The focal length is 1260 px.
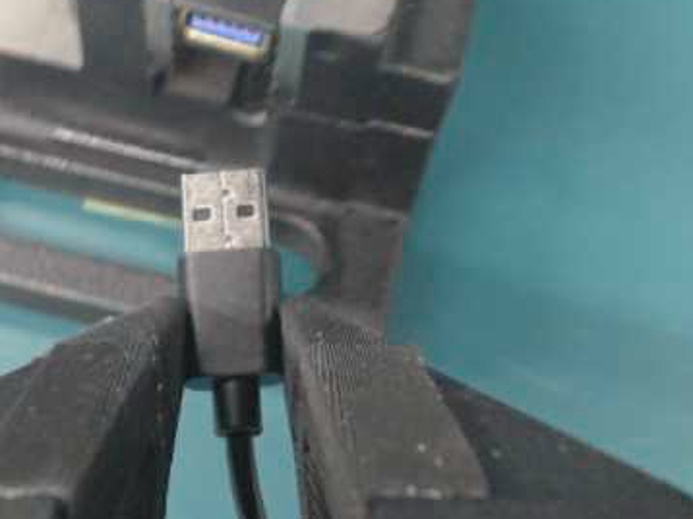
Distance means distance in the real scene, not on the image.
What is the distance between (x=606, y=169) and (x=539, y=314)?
42 millimetres

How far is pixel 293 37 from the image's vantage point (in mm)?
235

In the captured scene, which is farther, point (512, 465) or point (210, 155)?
point (210, 155)

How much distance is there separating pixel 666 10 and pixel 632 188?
5.1cm

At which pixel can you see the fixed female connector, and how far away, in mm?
(223,28), 234 mm

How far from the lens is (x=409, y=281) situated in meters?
0.285

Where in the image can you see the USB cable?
(231, 291)

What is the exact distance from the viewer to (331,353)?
0.423ft

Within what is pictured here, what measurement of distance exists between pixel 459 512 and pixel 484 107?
22.4 centimetres

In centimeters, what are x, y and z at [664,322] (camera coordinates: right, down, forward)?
(7.2, 1.5, 29.3)

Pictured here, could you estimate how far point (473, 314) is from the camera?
0.285 metres

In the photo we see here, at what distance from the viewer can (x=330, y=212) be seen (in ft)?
0.926

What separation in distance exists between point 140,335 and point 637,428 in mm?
172

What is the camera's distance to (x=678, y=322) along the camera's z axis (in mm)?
294

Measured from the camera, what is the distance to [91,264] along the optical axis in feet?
0.864

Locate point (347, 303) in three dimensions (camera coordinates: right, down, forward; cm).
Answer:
(0.0, 0.9, 26.8)

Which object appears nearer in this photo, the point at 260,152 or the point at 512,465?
the point at 512,465

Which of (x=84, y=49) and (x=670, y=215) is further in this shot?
(x=670, y=215)

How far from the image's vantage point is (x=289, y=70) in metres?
0.244
